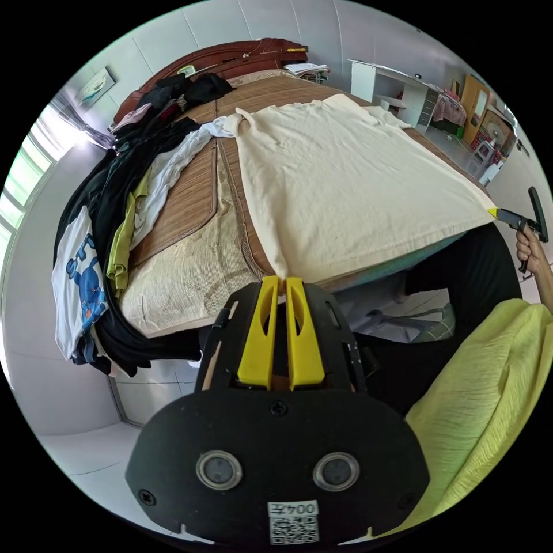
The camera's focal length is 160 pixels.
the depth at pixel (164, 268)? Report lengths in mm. 262 mm
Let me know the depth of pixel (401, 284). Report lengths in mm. 779 mm
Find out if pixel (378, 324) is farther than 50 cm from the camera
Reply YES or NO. YES
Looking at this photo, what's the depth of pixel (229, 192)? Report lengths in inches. 13.1 in
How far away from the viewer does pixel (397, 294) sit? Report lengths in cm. 78.4 cm
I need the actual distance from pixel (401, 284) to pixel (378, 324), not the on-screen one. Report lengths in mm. 323 mm
